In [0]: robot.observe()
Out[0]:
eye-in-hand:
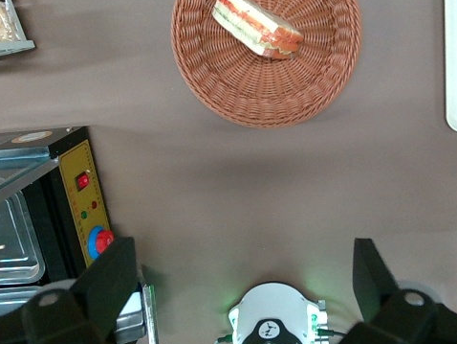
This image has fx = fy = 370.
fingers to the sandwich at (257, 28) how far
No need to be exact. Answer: approximately 390 mm
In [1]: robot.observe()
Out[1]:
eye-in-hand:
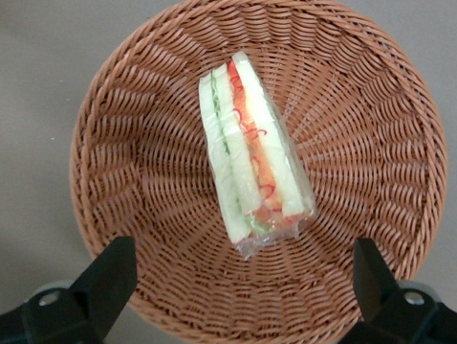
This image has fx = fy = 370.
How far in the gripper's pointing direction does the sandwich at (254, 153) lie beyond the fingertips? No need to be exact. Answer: approximately 77 mm
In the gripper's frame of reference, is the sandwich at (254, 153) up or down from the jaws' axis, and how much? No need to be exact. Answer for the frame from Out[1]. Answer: up 22 mm
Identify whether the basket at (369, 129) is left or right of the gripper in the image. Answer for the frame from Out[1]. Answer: right
